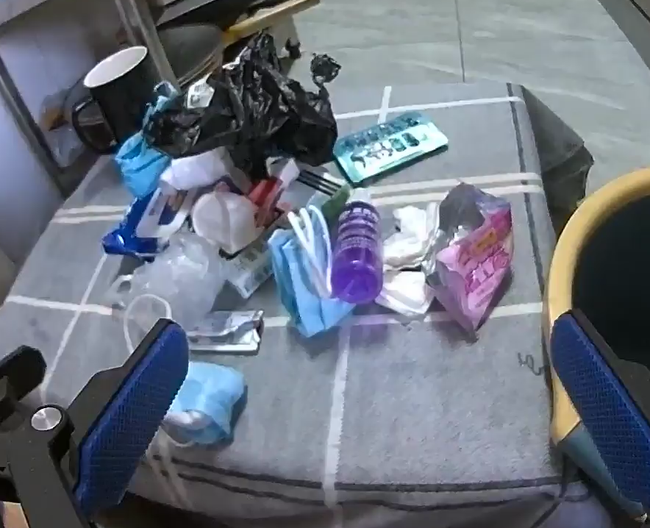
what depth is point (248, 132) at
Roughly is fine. Around 11 inches.
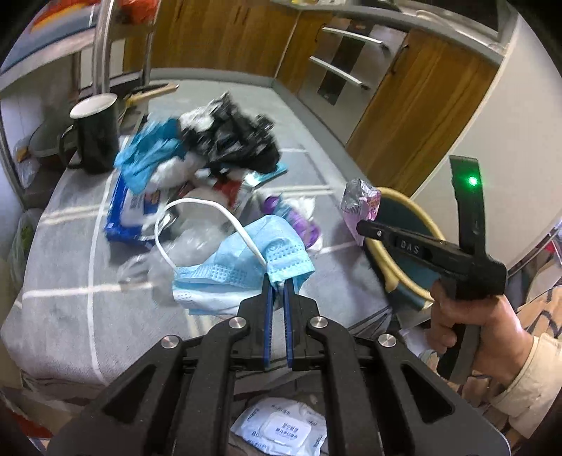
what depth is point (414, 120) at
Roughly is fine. Around 21 inches.
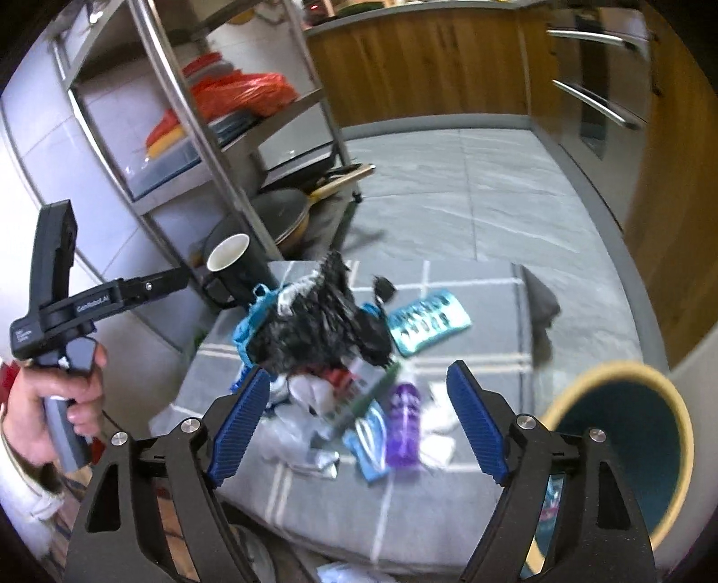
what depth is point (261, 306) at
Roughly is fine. Around 12 inches.
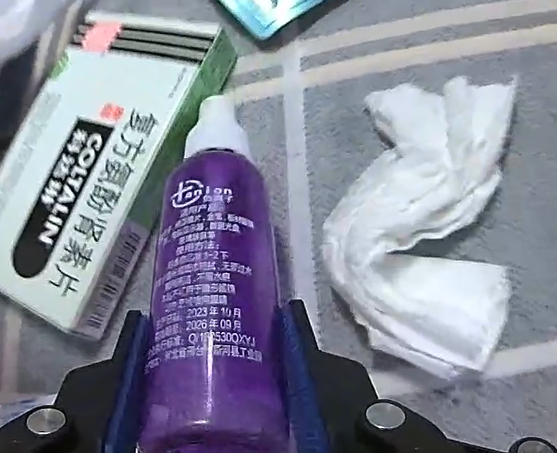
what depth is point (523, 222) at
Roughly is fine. Around 6 inches.
